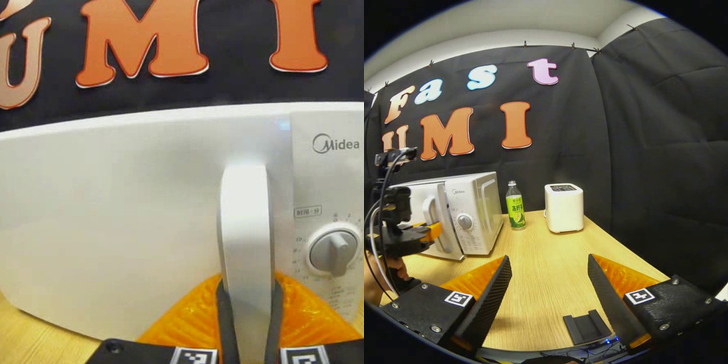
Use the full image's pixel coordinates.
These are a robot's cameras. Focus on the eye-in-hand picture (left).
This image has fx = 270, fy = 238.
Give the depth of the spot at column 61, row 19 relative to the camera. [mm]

Somewhere near 649 mm.

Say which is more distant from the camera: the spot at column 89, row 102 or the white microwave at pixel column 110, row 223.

Probably the spot at column 89, row 102.

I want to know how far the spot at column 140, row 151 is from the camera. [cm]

Depth: 15.7 cm.

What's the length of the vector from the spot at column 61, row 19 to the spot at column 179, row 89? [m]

Straight line: 0.518 m.

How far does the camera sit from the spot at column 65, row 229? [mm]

The depth is 187 mm.

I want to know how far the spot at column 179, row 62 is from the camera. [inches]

25.6 in, roughly.

